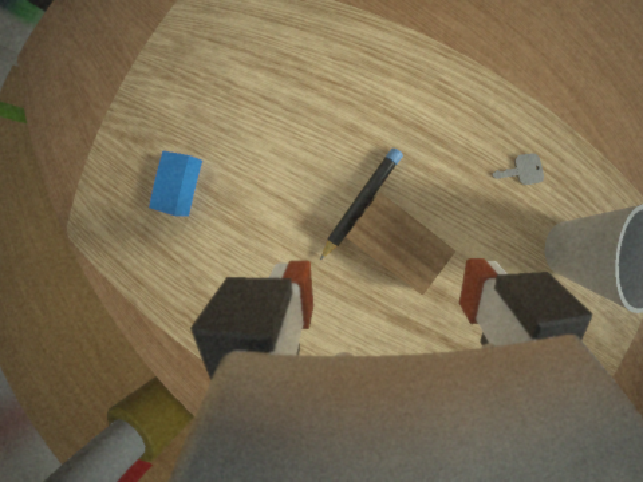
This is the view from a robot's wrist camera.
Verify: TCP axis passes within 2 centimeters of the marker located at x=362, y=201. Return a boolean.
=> true
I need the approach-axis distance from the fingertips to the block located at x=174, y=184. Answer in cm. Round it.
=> 12 centimeters
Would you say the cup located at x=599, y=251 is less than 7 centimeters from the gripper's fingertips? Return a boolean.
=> false
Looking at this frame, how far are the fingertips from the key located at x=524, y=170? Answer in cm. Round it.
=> 18 centimeters
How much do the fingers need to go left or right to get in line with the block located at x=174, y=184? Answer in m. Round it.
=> left: 0.17 meters
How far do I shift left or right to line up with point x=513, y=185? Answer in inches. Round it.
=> right: 5 inches
